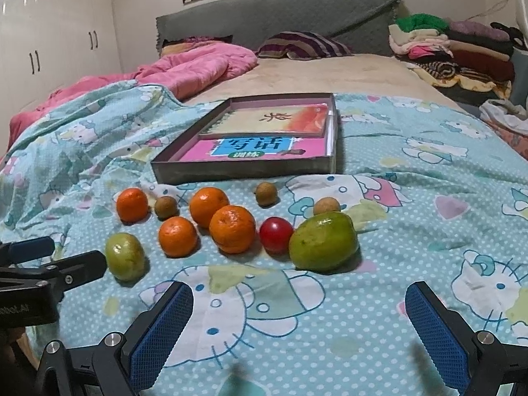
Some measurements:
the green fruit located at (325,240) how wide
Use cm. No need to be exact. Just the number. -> 5
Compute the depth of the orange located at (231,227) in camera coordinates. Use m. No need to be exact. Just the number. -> 0.19
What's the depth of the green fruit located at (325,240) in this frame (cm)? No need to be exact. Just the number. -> 18
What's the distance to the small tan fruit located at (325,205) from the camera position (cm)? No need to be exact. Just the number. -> 21
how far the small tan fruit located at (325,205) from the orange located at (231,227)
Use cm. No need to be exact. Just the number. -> 8
